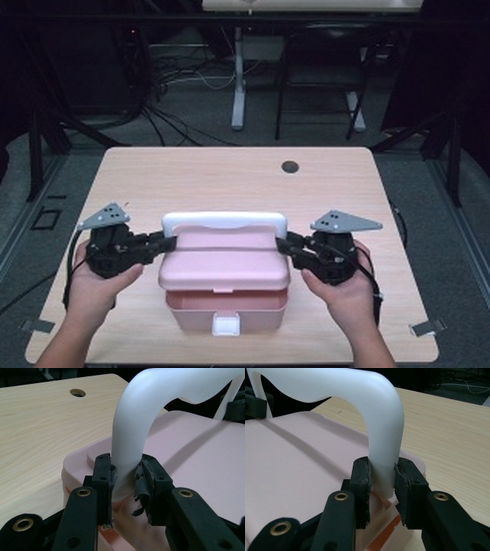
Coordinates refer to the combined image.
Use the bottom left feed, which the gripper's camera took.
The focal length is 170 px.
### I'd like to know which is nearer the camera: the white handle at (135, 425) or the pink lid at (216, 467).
The white handle.

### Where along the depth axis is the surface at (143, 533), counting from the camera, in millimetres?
Around 86 mm.

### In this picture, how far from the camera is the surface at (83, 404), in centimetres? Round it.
Around 48 cm.

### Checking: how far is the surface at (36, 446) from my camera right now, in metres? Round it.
Around 0.33 m.

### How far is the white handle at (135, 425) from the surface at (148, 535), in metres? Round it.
Around 0.06 m.

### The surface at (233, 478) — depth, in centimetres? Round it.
Around 14 cm.

